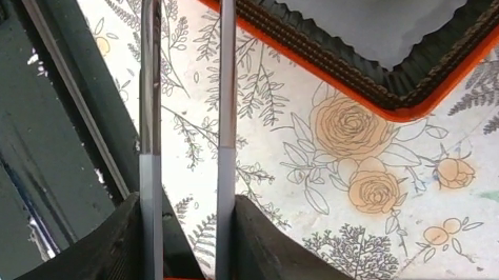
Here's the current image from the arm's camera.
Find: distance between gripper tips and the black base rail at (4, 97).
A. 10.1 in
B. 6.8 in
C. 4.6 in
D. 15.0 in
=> B
